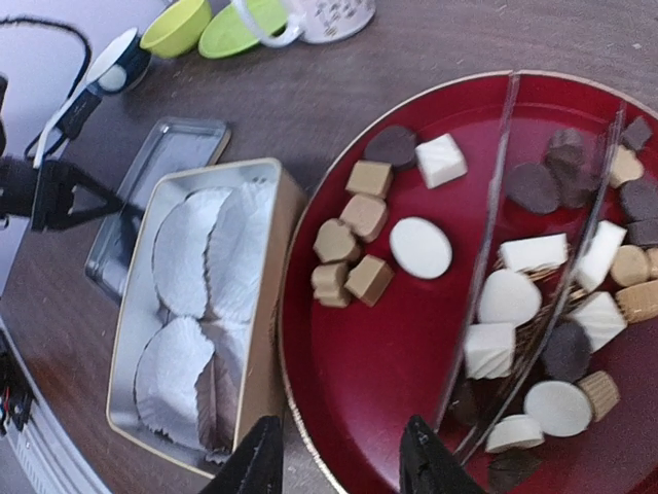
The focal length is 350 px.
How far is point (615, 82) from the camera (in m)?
0.198
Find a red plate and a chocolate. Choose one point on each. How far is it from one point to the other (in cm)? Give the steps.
Red plate: at (380, 360), depth ≈ 19.2 cm
Chocolate: at (355, 252), depth ≈ 20.9 cm
Gap across the image ≈ 6.3 cm
Depth gap = 20.9 - 19.2 = 1.7 cm
Straight-line distance = √(gap across the image² + depth gap²) = √(6.3² + 1.7²) = 6.5 cm
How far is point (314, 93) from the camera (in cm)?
29.1
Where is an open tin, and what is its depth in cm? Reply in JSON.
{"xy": [262, 309], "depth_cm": 18.8}
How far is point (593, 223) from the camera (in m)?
0.155
